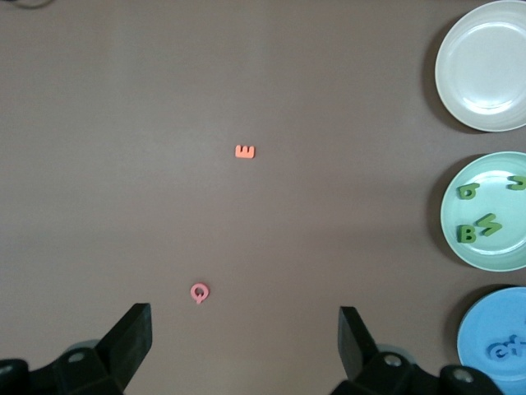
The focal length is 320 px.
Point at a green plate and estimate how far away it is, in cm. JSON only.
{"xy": [482, 213], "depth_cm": 53.7}
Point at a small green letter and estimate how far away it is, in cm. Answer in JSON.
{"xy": [466, 191], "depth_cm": 53.3}
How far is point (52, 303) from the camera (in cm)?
61.5
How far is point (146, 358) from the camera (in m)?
0.615
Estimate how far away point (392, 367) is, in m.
0.101
